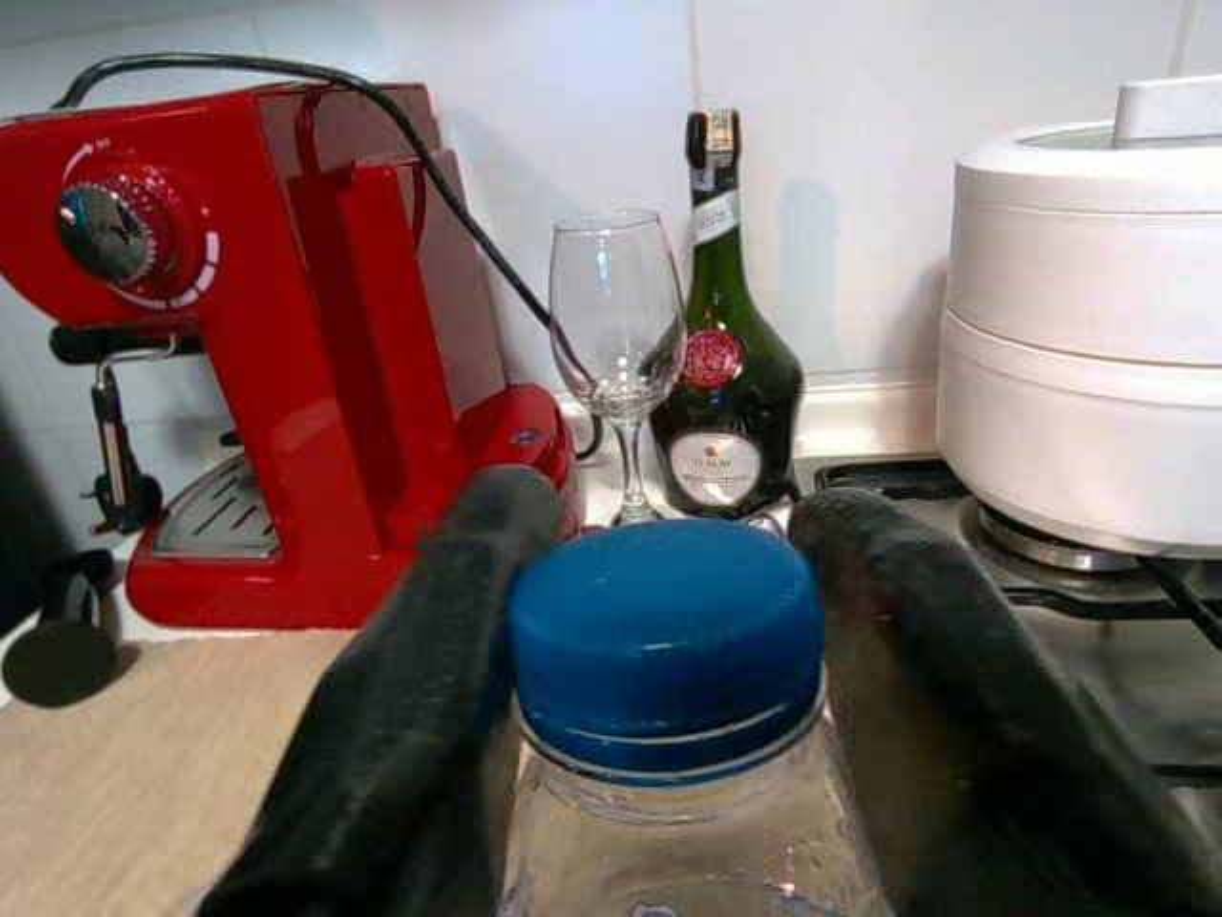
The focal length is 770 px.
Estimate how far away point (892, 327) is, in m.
0.542
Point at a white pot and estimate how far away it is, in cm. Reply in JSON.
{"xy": [1085, 365], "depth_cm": 31.1}
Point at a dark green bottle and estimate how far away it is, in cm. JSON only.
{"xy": [720, 373], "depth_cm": 45.1}
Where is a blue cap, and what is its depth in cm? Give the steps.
Pixel: (665, 642)
Edges: (517, 661), (822, 640)
Size in pixels = √((822 − 517)² + (661 − 640)²) = 306 px
Real size ≈ 2.9 cm
Distance from the camera = focal length × real size ÷ size in pixels = 770 × 2.9 ÷ 306 = 7.3 cm
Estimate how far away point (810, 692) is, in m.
0.074
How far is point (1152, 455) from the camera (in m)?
0.307
